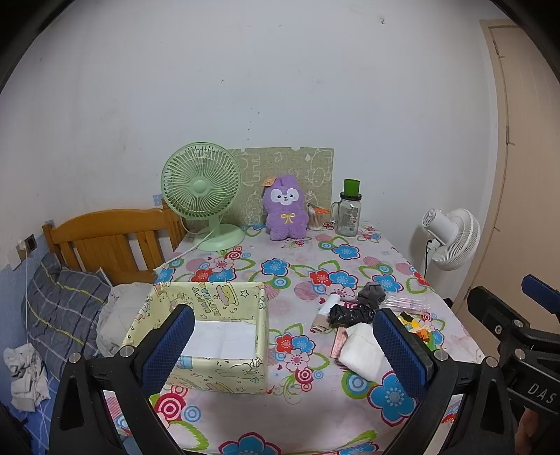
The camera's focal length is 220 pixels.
Which vertical line of a 3x3 composition grid lies closer to the wooden headboard at column 105, row 238: left or right?
left

Would the wooden headboard at column 105, row 238 be on the right or left hand side of a person facing the camera head-on?
right

